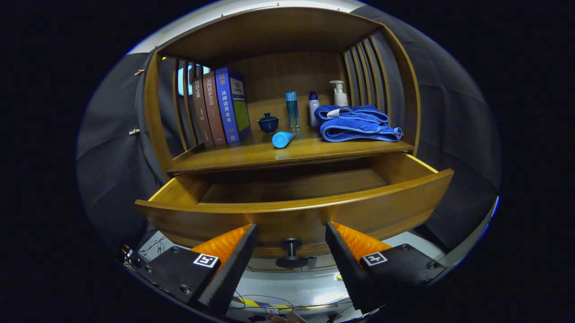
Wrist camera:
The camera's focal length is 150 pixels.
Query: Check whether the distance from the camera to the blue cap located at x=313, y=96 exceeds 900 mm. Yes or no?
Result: no
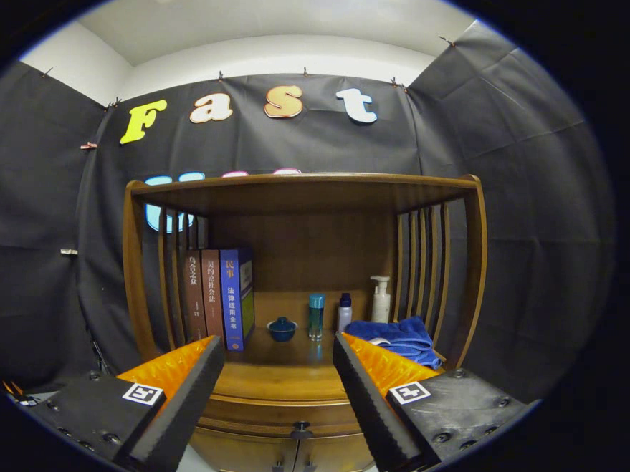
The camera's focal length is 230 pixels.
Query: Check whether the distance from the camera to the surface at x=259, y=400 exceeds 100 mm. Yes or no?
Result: yes
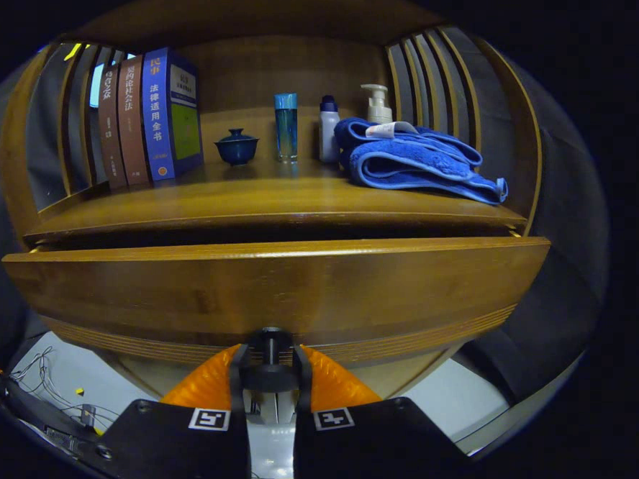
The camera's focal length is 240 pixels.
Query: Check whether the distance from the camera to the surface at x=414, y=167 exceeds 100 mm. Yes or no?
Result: yes
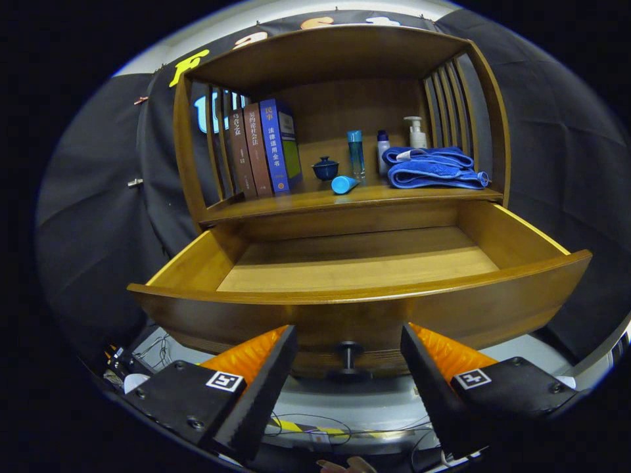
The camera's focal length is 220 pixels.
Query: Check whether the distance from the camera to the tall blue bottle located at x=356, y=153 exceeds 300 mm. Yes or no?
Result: yes
